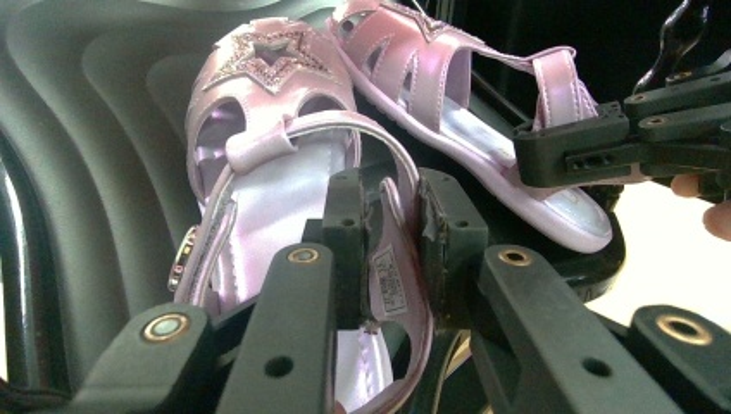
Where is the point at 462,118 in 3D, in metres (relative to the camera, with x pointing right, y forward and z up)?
(0.051, 0.194, 0.046)

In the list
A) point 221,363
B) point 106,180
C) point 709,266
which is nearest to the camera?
point 221,363

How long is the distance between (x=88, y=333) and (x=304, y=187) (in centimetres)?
8.3

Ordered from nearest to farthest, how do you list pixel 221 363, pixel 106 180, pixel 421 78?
pixel 221 363 < pixel 106 180 < pixel 421 78

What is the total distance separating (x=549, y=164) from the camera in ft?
0.490

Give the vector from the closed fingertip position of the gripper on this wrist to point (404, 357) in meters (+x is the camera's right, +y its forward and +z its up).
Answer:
(0.009, 0.023, -0.058)

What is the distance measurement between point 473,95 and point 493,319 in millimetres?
213

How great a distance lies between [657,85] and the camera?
0.572 ft

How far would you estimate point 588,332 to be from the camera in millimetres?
55

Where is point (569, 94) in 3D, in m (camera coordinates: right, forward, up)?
(0.082, 0.150, 0.046)

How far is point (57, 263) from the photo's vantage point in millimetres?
125

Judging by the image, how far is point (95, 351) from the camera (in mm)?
116

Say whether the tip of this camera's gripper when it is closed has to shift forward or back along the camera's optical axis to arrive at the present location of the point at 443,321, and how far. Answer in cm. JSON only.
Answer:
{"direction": "back", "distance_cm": 1.9}

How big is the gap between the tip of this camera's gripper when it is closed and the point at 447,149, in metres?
0.085

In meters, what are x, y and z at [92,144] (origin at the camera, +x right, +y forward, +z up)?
(-0.112, 0.152, 0.026)

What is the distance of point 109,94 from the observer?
167mm

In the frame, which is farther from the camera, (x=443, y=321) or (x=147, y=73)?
(x=147, y=73)

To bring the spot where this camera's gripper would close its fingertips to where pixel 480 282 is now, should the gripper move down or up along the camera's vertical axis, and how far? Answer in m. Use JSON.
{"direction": "down", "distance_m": 0.020}

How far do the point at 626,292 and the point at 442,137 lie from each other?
243 mm

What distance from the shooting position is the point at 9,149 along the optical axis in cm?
13.9

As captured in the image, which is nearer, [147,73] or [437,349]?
[437,349]

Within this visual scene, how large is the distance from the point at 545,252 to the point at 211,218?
0.507ft

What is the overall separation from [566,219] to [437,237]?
4.59 inches

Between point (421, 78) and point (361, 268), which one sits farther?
point (421, 78)

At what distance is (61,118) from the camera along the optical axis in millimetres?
153

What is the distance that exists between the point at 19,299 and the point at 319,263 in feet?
0.352

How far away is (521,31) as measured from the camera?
128.2 cm
